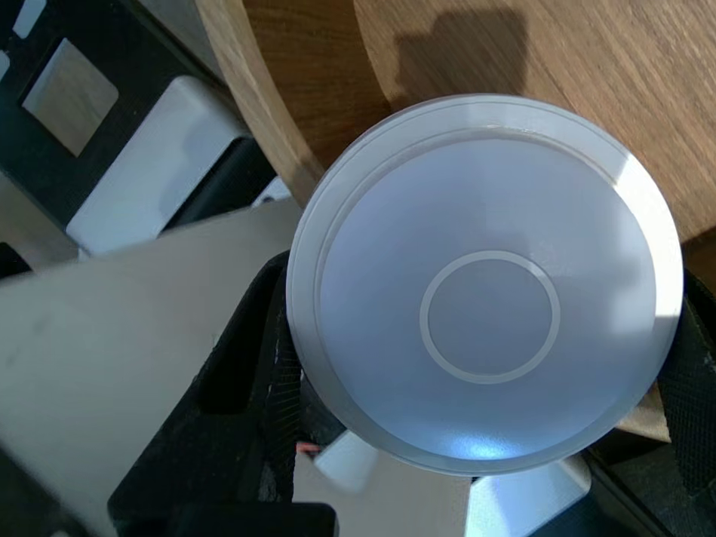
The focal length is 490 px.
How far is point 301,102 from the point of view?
19.8 cm

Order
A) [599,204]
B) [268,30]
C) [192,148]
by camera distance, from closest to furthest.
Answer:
[599,204] → [268,30] → [192,148]

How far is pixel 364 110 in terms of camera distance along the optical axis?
24.6cm

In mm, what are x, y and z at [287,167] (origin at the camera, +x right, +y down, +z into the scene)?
(-27, -39, 193)

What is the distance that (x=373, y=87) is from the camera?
0.869 ft

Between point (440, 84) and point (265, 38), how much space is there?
0.349 ft

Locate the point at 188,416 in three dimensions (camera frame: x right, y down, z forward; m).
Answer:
(-0.024, 0.021, 0.073)

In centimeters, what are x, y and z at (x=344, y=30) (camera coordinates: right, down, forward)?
(-0.7, -12.0, 25.0)

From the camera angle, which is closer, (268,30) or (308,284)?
(308,284)

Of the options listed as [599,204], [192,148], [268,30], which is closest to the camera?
[599,204]

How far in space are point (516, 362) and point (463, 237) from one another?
0.081ft

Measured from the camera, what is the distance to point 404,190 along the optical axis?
0.268 feet

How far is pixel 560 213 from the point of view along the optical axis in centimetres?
7.9

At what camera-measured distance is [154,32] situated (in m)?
0.310

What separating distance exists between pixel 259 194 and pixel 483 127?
0.253 m

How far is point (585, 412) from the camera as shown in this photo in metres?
0.087

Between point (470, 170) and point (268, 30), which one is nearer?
point (470, 170)

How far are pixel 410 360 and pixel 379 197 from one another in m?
0.029

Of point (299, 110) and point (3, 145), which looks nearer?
point (299, 110)

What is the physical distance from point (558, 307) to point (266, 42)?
0.507ft

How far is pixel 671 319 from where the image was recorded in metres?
0.081

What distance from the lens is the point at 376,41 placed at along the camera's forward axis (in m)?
0.265
